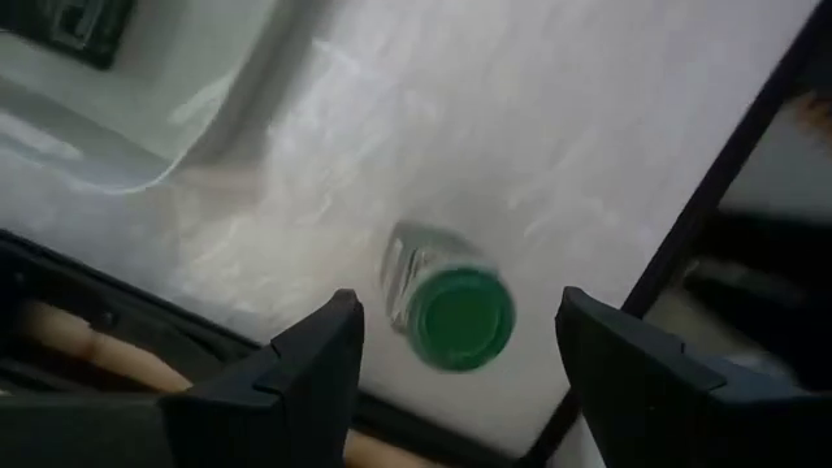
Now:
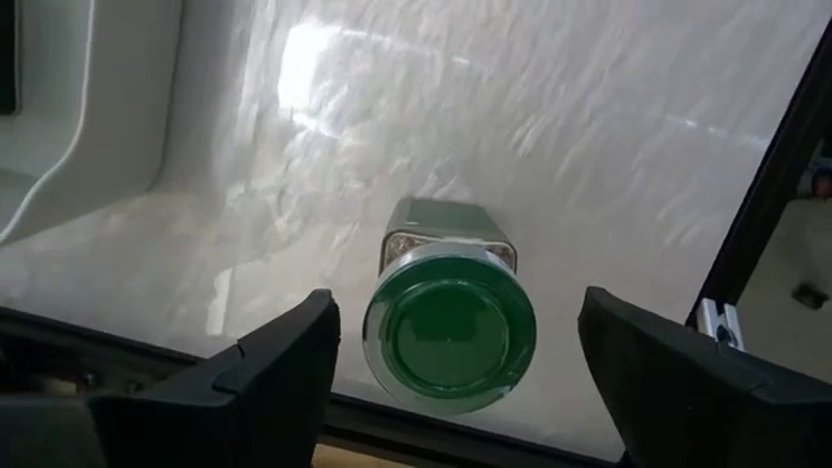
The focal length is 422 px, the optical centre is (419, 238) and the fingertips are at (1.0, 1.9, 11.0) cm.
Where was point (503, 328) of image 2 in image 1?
[496, 316]
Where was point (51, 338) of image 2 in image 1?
[80, 278]
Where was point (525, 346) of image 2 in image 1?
[507, 330]
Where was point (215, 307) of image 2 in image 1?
[229, 279]
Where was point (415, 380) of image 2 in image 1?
[438, 345]
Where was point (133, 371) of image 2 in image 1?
[149, 316]
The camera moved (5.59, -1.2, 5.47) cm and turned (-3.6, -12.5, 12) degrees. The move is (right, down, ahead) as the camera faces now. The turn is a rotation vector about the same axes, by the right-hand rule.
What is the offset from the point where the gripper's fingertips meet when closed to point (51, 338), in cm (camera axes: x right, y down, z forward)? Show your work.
Same point in image 1: (80, 278)
Lens distortion: small
Corrected for the turn = (80, 278) rotated by (3.6, 12.5, -12) degrees = (222, 299)
Disparity in x = 222 - 51 = 171 px
Pixels from centre = 222 - 419 = -197 px
Depth = (focal length * move right - pixels from centre * move ahead) / disparity = (422 * 5.59 - (-197) * 5.47) / 171 = (2358.98 - (-1077.59)) / 171 = 3436.57 / 171 = 20.1 cm
Right of the camera ~ -17.8 cm
Down from the camera ~ 4.9 cm
From the fingertips = (right, down, depth) - fingertips = (-17.8, 4.9, 20.1) - (1.0, 1.9, 11.0) = (-18.8, 3.0, 9.1) cm
Between the fingers? no
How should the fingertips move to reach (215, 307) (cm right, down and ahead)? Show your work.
Same point in image 1: (229, 279)
Lens distortion: small
Corrected for the turn = (229, 279) rotated by (3.6, 12.5, -12) degrees = (340, 277)
Disparity in x = 340 - 215 = 125 px
Pixels from centre = 340 - 419 = -79 px
Depth = (focal length * move right - pixels from centre * move ahead) / disparity = (422 * 5.59 - (-79) * 5.47) / 125 = (2358.98 - (-432.13)) / 125 = 2791.11 / 125 = 22.3 cm
Right of the camera = (x - centre x) * depth / focal length = (215 - 419) * 22.3 / 422 = -10.8 cm
Down from the camera = (y - centre y) * depth / focal length = (307 - 238) * 22.3 / 422 = 3.6 cm
From the fingertips = (right, down, depth) - fingertips = (-10.8, 3.6, 22.3) - (1.0, 1.9, 11.0) = (-11.8, 1.7, 11.3) cm
Between the fingers? no
